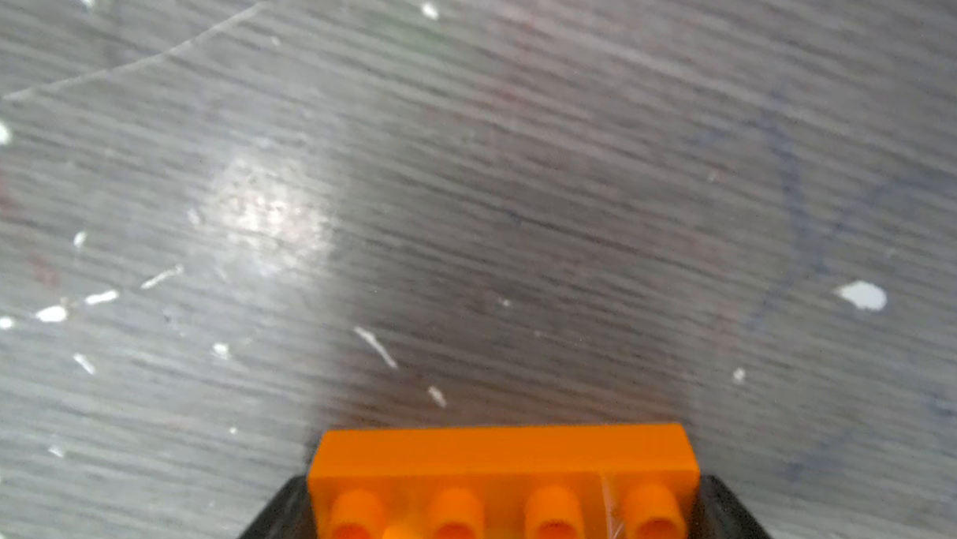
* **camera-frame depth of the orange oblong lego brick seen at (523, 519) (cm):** 9
